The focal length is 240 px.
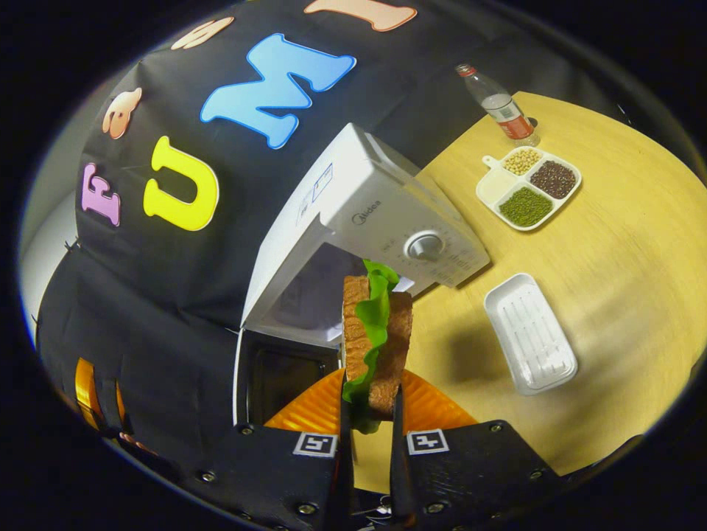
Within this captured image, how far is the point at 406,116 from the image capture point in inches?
17.89

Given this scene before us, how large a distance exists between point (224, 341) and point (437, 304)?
84.7 cm

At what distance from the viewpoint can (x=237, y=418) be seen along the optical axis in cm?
28.7

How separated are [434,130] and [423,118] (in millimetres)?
49

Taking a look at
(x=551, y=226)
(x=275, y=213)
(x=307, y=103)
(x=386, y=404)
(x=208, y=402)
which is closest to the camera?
(x=386, y=404)

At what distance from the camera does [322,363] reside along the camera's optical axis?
462 mm

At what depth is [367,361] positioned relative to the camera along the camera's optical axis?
0.351 feet

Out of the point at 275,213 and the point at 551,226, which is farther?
the point at 275,213

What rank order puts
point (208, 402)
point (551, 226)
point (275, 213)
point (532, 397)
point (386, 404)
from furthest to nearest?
point (208, 402)
point (275, 213)
point (551, 226)
point (532, 397)
point (386, 404)

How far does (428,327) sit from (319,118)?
566mm

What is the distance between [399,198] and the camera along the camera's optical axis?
0.679ft

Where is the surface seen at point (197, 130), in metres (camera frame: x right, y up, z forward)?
(-0.421, 0.405, 0.416)

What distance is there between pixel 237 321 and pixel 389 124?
92.8 cm

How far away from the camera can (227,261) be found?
2.374 feet

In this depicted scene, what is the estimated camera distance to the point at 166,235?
619mm

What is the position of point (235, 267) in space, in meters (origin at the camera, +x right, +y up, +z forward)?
(-0.409, -0.006, 0.744)

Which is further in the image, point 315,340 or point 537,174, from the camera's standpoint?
point 315,340

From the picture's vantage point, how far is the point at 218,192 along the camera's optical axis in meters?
0.554

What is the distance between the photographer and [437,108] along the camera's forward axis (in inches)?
16.80

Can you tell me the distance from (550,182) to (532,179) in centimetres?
3.2

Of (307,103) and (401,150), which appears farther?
(401,150)

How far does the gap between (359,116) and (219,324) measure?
964mm

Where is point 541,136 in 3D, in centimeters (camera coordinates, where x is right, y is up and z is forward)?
(33.6, 27.3, 25.9)
